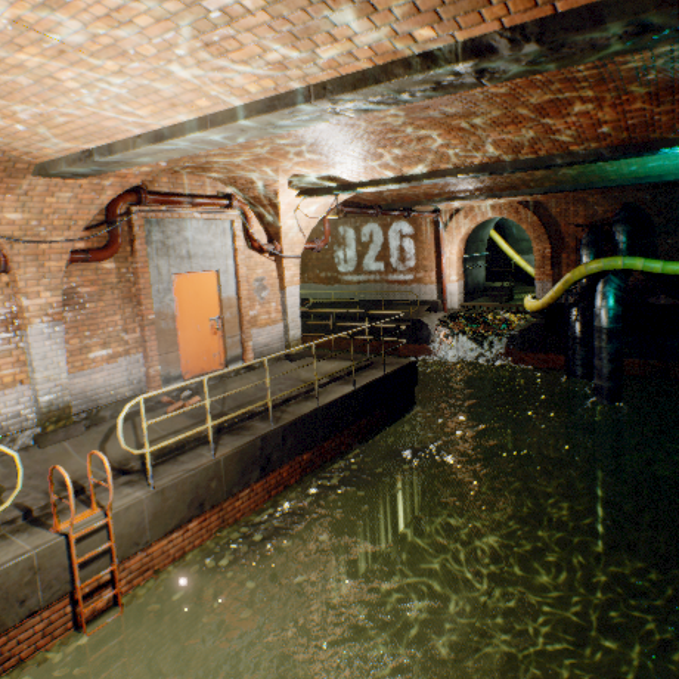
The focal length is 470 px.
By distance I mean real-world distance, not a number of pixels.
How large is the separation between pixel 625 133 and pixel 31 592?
365 inches

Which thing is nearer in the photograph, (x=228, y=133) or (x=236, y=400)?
(x=228, y=133)

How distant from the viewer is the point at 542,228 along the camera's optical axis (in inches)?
639

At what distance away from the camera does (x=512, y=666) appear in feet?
31.4

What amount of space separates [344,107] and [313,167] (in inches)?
203

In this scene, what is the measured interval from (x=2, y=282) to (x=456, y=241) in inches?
593

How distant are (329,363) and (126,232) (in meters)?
5.66

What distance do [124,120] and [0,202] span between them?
3.03 m

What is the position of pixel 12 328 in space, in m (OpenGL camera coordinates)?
(-4.74, 0.22, -7.57)

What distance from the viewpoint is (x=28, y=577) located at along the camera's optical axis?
5876mm

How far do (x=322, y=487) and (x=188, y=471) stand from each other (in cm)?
332

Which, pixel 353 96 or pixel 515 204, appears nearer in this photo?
pixel 353 96

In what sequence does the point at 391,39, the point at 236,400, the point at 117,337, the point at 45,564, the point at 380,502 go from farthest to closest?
the point at 380,502, the point at 236,400, the point at 117,337, the point at 45,564, the point at 391,39

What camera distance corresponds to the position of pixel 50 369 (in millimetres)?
7845

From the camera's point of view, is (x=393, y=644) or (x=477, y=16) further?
(x=393, y=644)

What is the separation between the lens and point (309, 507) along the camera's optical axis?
9695 millimetres

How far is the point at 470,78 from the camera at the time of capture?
3.12 metres

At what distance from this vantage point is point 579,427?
13931 millimetres

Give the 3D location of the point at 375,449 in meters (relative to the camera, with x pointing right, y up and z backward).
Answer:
(0.92, -2.55, -11.49)

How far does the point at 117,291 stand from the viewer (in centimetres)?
870

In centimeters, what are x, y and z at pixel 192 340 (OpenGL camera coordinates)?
(-287, 5, -990)

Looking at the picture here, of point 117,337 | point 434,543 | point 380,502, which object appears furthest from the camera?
point 434,543

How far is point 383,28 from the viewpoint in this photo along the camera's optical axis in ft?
9.21
